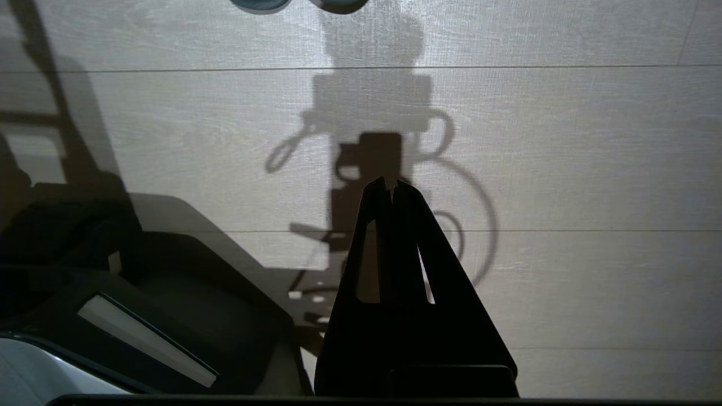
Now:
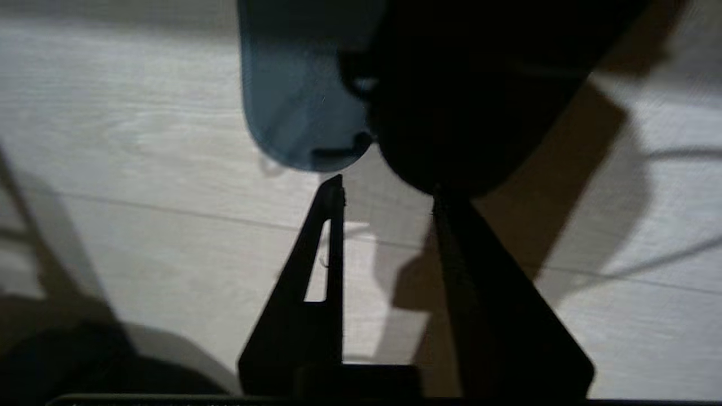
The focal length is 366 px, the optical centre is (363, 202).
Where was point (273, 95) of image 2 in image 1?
out of view
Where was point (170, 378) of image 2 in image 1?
[167, 253]
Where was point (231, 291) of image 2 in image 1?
[214, 138]
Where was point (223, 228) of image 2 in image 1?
[207, 79]
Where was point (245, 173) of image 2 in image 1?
[219, 30]
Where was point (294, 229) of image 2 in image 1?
[254, 70]
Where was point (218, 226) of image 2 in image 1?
[203, 78]
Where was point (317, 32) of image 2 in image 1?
out of view
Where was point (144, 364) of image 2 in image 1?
[146, 241]
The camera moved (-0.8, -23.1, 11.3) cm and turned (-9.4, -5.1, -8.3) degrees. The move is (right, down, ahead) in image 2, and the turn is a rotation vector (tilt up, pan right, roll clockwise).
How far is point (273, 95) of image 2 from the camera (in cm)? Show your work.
Same point in image 1: out of view, so can't triangulate
Depth ≈ 19.7 cm
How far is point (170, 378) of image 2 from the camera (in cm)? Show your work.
Same point in image 1: (167, 253)
Lens distortion: small
Without the rotation = (167, 253) rotated by (9.4, 5.1, 8.3) degrees = (207, 167)
Parallax in y = 167 - 378 = -211 px
Pixels from centre = 167 - 202 = -35 px
Depth = (focal length × move down - pixels from centre × move ahead) / parallax = (366 × (-23.1) - (-35) × 11.3) / (-211) = (-8454.6 - (-395.5)) / (-211) = -8059.1 / (-211) = 38.2 cm
